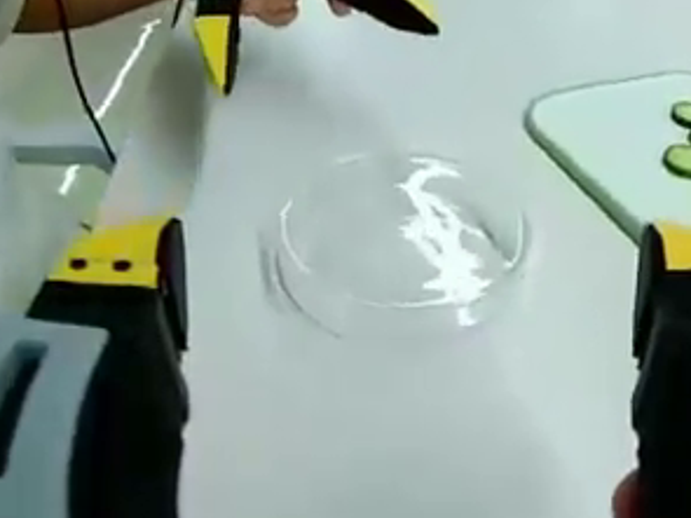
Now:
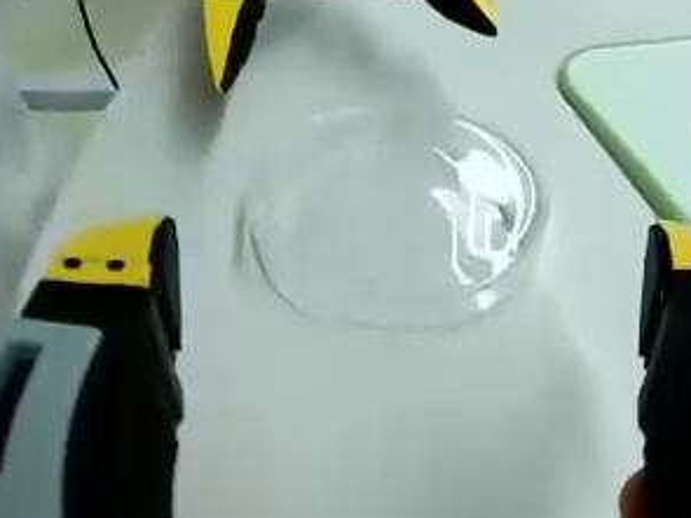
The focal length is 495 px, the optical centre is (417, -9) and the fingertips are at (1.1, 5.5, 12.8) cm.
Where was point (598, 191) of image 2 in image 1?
[568, 216]
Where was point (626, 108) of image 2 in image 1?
[588, 143]
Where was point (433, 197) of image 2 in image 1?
[416, 229]
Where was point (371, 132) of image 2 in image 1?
[357, 174]
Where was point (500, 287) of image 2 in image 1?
[483, 306]
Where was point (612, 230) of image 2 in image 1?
[581, 249]
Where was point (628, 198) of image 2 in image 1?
[596, 219]
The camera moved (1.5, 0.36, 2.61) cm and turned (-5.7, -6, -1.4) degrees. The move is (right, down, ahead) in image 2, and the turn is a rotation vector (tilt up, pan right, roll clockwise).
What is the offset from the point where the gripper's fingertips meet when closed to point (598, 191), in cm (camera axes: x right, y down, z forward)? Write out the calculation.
Same point in image 1: (568, 216)
Lens distortion: too large to triangulate
Depth by eye ≈ 18.8 cm
Right of the camera ≈ 7.7 cm
Down from the camera ≈ 8.5 cm
Offset = (right, down, depth) - fingertips = (7.7, 8.5, 18.8) - (1.1, 5.5, 12.8) = (6.6, 3.0, 6.0) cm
Would the fingertips close on that exact spot? no
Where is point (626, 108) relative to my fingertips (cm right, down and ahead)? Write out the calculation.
Same point in image 1: (588, 143)
Lens distortion: too large to triangulate
Depth by eye ≈ 23.8 cm
Right of the camera ≈ 11.0 cm
Down from the camera ≈ 6.1 cm
Offset = (right, down, depth) - fingertips = (11.0, 6.1, 23.8) - (1.1, 5.5, 12.8) = (9.9, 0.6, 11.0) cm
Would the fingertips close on that exact spot? no
